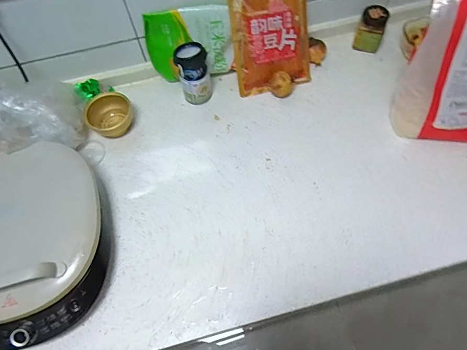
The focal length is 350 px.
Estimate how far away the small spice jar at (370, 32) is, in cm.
82.2
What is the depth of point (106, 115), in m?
0.745
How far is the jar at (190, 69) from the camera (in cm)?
75.8
